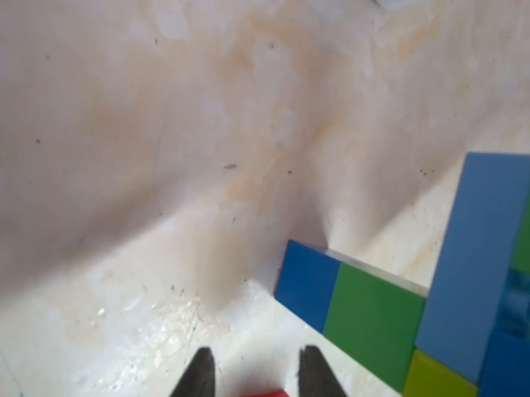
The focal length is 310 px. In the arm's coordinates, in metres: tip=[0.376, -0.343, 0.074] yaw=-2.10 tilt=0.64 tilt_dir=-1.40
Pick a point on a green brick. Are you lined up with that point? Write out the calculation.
Green brick: pixel (373, 318)
Spot straight below the gripper: (195, 297)
Offset right in the image: about 0.047 m
Offset up in the image: about 0.004 m
Image right, in the arm's axes = (cos(yaw), sin(yaw)) = (cos(-2.10), sin(-2.10)) = (-0.505, -0.863)
Image up, in the arm's axes = (-sin(yaw), cos(yaw)) = (0.863, -0.505)
Move = offset right * image right + offset up * image up = 0.047 * (-0.505, -0.863) + 0.004 * (0.863, -0.505) = (-0.020, -0.043) m
Goal = tip + move = (0.376, -0.343) + (-0.020, -0.043) = (0.356, -0.386) m
Distance to move = sqrt((-0.020)^2 + (-0.043)^2) = 0.047 m
Lined up (within 0.02 m)? 0.047 >= 0.02, so no
